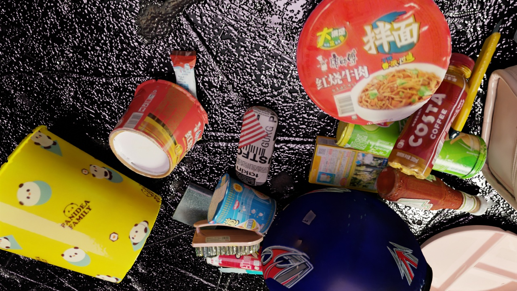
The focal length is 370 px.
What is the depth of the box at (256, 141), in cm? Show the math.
Edges: (264, 106), (249, 184)
Real size across the line of sight ≈ 13.9 cm
Apparent size = √((264 - 249)² + (184 - 106)²) = 79 px
Depth = focal length · real size / apparent size = 370 · 13.9 / 79 = 65.1 cm
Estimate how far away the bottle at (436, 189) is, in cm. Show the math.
Edges: (376, 181), (488, 205)
Real size across the line of sight ≈ 19.2 cm
Apparent size = √((488 - 376)² + (205 - 181)²) = 115 px
Depth = focal length · real size / apparent size = 370 · 19.2 / 115 = 61.8 cm
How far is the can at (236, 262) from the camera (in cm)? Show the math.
Edges: (206, 261), (261, 250)
Real size across the line of sight ≈ 12.4 cm
Apparent size = √((261 - 206)² + (261 - 250)²) = 56 px
Depth = focal length · real size / apparent size = 370 · 12.4 / 56 = 81.9 cm
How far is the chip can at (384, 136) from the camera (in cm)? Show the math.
Edges: (338, 125), (485, 160)
Real size across the line of sight ≈ 23.6 cm
Apparent size = √((485 - 338)² + (160 - 125)²) = 151 px
Depth = focal length · real size / apparent size = 370 · 23.6 / 151 = 57.8 cm
